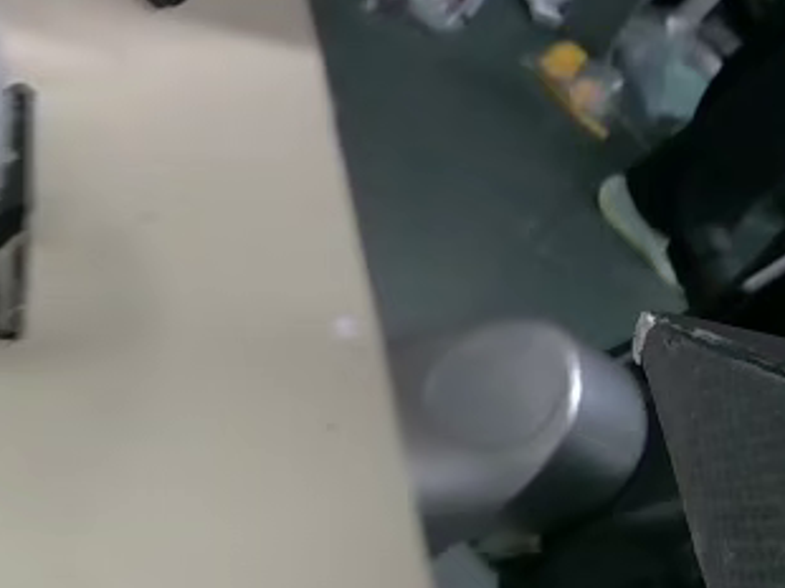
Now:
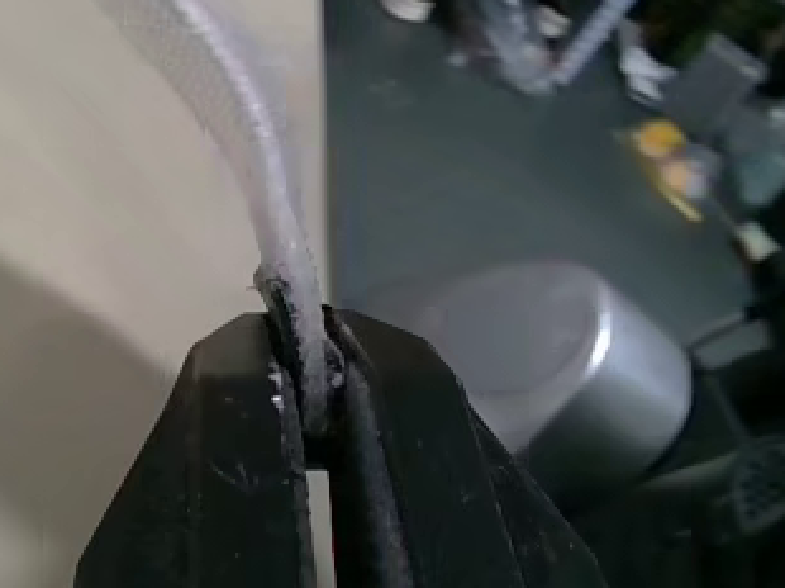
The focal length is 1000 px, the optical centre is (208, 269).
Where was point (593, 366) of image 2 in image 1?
[572, 415]
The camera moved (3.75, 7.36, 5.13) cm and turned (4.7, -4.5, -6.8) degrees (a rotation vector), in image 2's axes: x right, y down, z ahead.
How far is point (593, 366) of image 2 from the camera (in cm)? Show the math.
In image 1: (572, 415)
Lens distortion: small
Without the rotation = (572, 415) rotated by (-4.7, 4.5, 6.8) degrees = (645, 555)
Shift in y = 555 - 366 = 189 px
Pixels from centre = 555 - 269 = 286 px
Depth = (focal length * move down - pixels from centre * move ahead) / shift = (1000 * 7.36 - 286 * 5.13) / 189 = (7360 - 1467.18) / 189 = 5892.82 / 189 = 31.2 cm
